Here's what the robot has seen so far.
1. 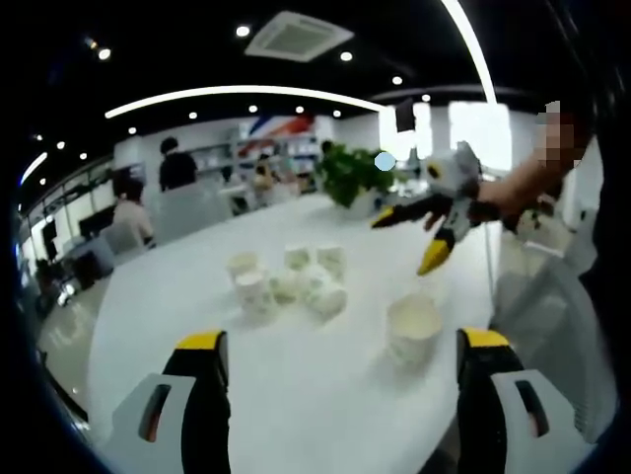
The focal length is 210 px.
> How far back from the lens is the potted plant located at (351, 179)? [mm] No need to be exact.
749mm
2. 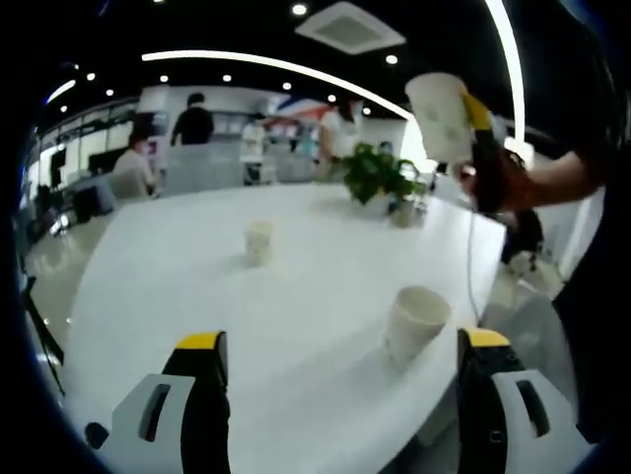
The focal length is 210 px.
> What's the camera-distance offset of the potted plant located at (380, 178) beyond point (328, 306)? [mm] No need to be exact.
412mm
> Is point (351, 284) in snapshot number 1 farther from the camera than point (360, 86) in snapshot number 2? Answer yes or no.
no
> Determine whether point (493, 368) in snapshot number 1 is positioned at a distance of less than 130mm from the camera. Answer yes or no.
yes
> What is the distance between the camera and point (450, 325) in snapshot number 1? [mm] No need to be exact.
295mm
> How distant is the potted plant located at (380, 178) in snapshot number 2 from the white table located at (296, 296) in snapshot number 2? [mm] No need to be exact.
580mm
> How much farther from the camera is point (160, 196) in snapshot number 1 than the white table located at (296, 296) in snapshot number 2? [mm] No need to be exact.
414mm
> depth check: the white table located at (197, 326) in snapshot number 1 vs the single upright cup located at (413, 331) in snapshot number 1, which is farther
the white table
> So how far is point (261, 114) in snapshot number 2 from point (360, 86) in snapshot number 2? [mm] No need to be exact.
2414mm
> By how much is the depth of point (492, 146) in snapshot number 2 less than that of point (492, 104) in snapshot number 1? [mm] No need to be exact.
2969mm
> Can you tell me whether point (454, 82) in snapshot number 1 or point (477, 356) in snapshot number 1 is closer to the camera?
point (477, 356) in snapshot number 1
